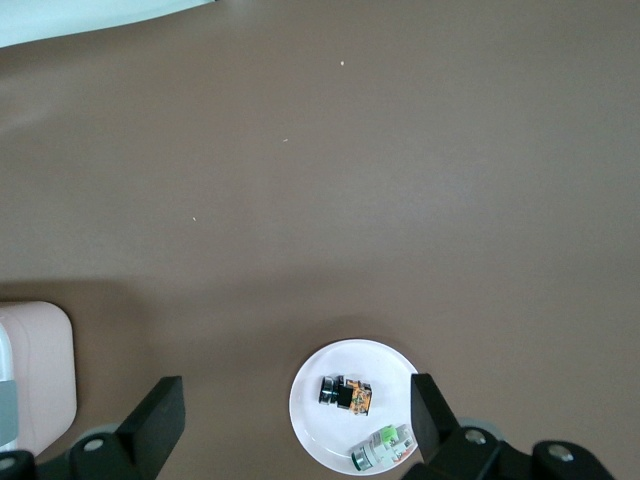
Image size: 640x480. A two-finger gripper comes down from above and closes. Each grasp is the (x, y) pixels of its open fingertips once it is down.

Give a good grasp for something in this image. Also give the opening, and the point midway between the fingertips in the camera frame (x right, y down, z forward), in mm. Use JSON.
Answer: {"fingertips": [[315, 377], [374, 405]], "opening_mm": 88, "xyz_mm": [31, 202, 522]}

